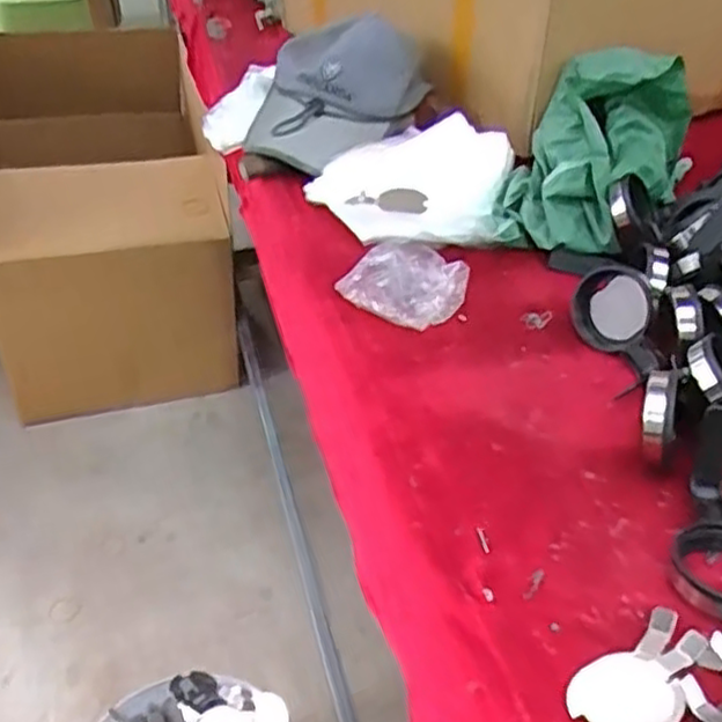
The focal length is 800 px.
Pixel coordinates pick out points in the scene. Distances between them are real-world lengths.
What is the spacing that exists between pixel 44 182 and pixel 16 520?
28.96 inches

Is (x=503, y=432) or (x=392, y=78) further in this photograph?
(x=392, y=78)

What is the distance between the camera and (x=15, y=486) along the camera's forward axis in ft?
5.100

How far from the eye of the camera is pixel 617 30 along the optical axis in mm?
993

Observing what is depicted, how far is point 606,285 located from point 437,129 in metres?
0.335

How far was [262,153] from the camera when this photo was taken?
0.969 metres

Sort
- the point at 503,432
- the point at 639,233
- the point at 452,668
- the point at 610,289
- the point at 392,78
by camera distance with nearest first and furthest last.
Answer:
the point at 452,668 < the point at 503,432 < the point at 610,289 < the point at 639,233 < the point at 392,78

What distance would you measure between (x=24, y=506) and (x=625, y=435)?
1.264 m

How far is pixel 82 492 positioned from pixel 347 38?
999 mm

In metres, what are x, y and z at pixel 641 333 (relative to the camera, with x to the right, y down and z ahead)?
(0.234, -0.023, 0.669)

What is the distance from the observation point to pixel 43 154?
253.4cm

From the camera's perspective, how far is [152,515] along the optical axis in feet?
5.156

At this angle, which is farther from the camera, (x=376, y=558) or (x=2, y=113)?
(x=2, y=113)

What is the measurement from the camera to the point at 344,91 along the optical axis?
1.012m

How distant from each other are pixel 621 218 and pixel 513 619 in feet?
1.460

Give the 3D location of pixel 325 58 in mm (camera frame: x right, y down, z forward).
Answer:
(-47, -405, 1082)

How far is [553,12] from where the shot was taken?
0.918 metres

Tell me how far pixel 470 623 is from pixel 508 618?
0.103 ft

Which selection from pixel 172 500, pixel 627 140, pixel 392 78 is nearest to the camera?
pixel 627 140

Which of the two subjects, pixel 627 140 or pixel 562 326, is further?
pixel 627 140

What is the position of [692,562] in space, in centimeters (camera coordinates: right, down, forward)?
(21.5, 13.1, 52.0)

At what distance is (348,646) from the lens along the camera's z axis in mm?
1242

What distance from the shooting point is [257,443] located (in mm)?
1733
